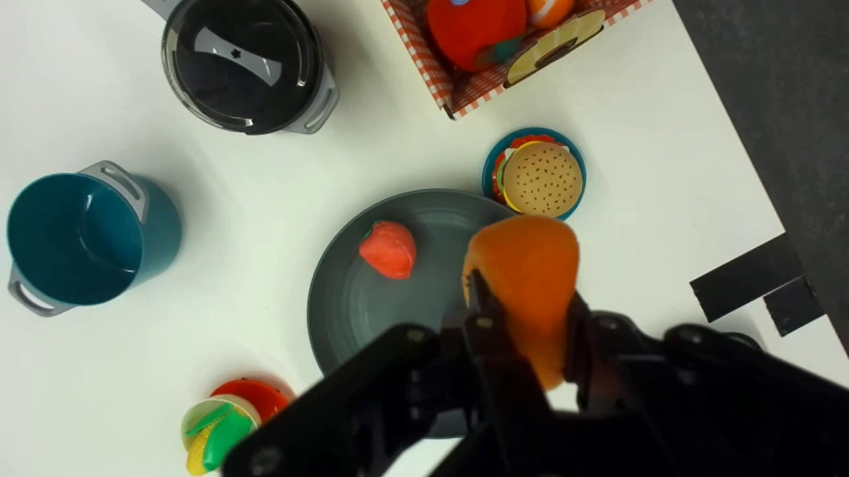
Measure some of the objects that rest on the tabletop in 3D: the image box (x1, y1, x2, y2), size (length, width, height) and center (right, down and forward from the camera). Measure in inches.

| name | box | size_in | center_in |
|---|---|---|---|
| teal toy pot | [7, 161, 182, 317] | [4.9, 4.8, 3.3] | [-11.4, -0.2, 17.5] |

